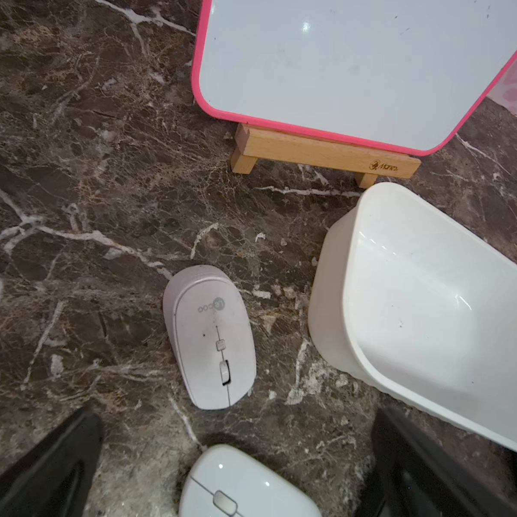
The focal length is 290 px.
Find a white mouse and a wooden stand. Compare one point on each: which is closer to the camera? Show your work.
White mouse: at (204, 309), depth ≈ 20.1 cm
Wooden stand: at (259, 142), depth ≈ 22.7 cm
Comparison: 20.1 < 22.7
Closer: white mouse
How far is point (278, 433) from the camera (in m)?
0.228
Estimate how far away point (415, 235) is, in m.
0.288
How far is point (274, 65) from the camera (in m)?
0.208
